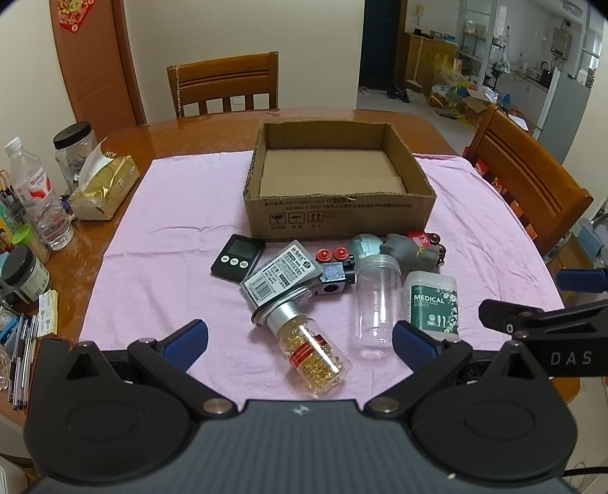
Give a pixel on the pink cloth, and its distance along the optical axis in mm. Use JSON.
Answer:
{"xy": [171, 247], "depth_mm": 388}

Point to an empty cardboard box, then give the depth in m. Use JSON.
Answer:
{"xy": [338, 215], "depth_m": 0.364}

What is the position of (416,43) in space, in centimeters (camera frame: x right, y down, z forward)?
(150.8, -278.6, 269.6)

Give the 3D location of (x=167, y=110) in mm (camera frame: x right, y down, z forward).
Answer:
(-1138, -1243, 1995)

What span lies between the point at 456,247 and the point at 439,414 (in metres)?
0.410

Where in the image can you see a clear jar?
(376,304)

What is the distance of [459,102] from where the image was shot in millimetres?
2730

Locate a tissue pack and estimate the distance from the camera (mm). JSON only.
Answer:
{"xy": [105, 186], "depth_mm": 410}

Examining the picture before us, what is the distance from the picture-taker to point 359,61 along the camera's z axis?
181.5cm

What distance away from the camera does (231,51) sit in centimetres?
167.2

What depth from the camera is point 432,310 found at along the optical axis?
28.1 cm

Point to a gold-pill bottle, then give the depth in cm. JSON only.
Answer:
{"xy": [310, 352], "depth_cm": 25.5}

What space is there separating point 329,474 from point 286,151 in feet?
1.825

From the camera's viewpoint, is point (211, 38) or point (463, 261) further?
point (211, 38)

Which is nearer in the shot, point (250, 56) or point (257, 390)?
point (257, 390)

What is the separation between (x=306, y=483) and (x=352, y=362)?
26.9 centimetres

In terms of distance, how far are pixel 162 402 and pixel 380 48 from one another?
4.280m

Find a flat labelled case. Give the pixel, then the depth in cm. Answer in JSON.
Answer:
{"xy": [281, 276], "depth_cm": 32.9}

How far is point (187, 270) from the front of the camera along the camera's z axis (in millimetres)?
363

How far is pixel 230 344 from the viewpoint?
11.79 inches

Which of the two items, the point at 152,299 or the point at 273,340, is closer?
the point at 273,340

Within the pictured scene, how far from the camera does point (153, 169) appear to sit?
20.76 inches

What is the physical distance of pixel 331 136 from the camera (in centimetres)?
52.8
